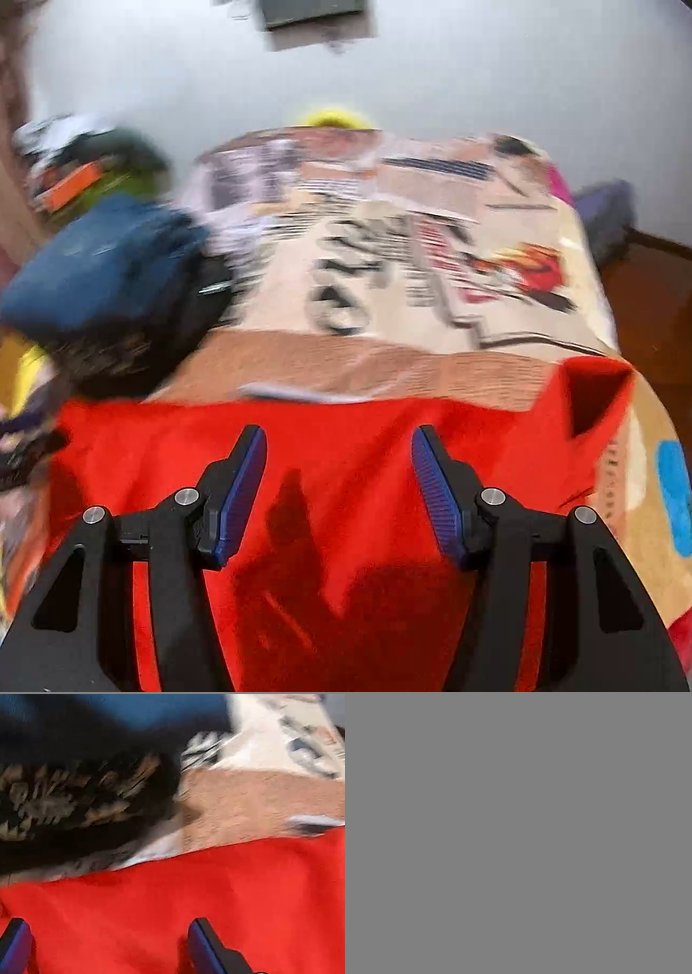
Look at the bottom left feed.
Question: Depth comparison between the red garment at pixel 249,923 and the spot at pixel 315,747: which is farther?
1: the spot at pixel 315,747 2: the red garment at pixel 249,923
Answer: 1

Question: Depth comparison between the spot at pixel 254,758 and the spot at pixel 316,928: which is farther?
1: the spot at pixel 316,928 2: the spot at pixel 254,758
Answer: 2

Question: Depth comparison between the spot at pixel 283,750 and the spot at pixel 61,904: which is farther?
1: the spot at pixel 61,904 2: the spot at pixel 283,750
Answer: 2

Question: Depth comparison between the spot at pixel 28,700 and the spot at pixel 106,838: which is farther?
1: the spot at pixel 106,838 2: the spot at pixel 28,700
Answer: 1

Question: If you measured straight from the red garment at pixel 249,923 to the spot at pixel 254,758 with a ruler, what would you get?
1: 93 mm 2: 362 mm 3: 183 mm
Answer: 3

